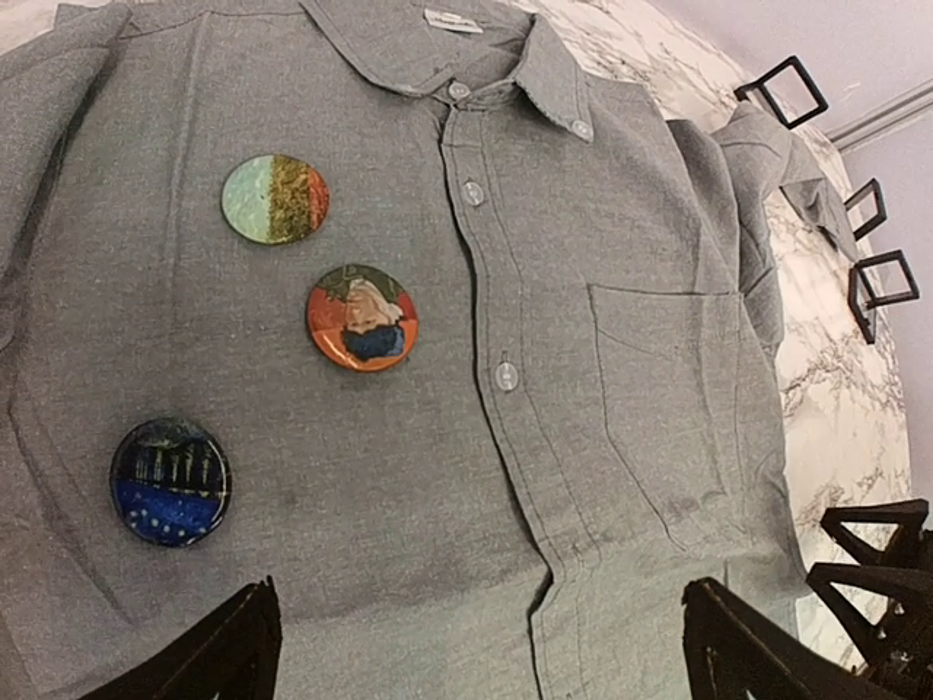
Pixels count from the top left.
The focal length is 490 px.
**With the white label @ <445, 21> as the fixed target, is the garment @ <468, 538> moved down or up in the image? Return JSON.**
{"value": "up"}

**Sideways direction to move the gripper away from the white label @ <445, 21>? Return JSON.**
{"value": "right"}

